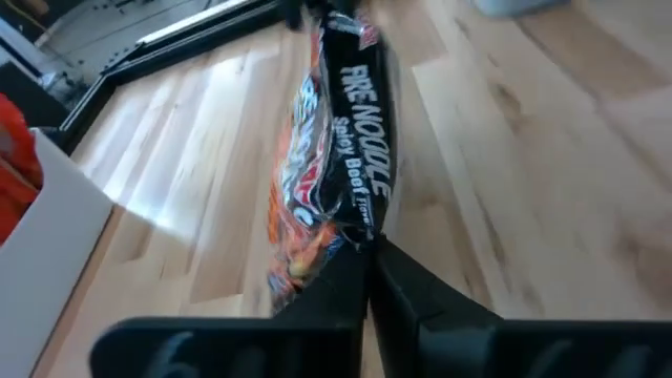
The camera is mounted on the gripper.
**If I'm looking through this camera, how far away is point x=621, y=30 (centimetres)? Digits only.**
23

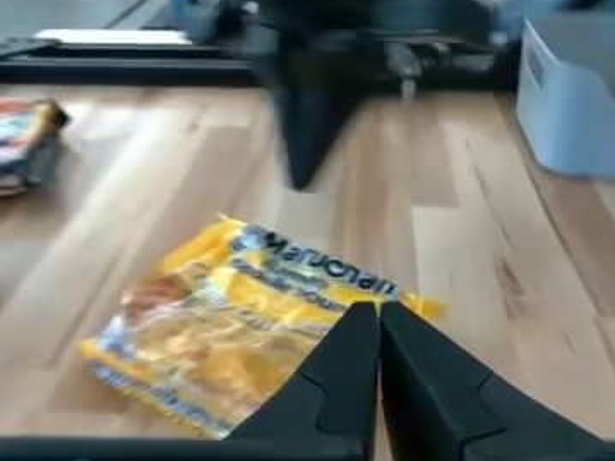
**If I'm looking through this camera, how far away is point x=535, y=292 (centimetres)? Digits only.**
30

